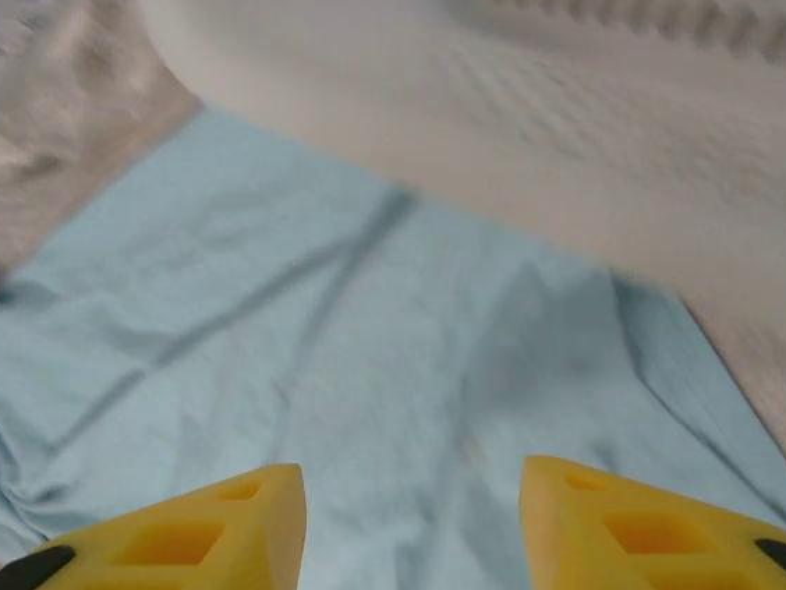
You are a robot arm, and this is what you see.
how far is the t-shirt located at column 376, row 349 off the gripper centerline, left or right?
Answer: Left: 0.013 m
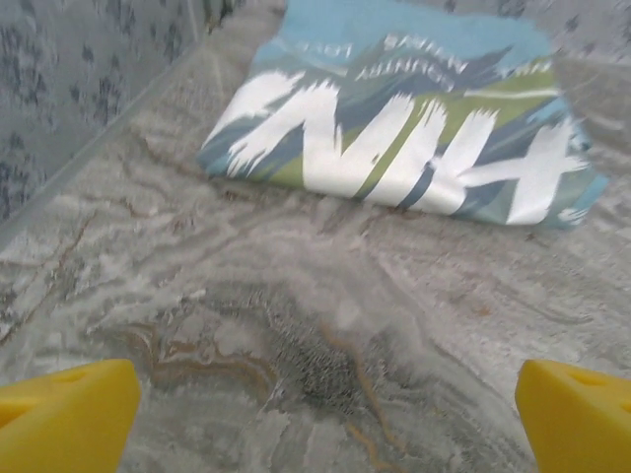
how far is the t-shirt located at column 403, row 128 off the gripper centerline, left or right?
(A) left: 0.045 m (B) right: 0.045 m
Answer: B
